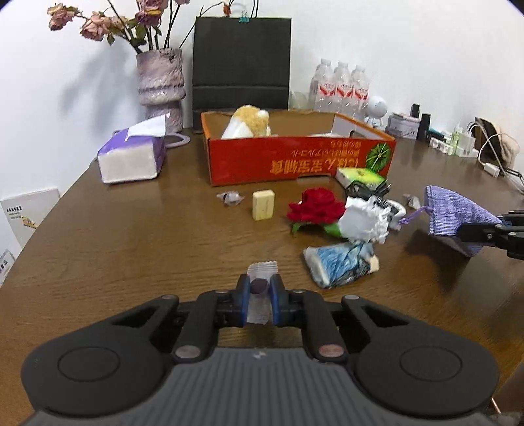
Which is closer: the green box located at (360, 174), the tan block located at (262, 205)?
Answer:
The tan block.
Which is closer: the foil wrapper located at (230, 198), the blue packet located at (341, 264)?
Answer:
The blue packet.
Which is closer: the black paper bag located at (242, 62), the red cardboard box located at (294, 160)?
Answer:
The red cardboard box.
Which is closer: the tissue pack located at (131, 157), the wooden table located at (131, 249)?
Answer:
The wooden table.
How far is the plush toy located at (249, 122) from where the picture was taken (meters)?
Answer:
0.361 m.
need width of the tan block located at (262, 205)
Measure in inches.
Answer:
1.0 in.
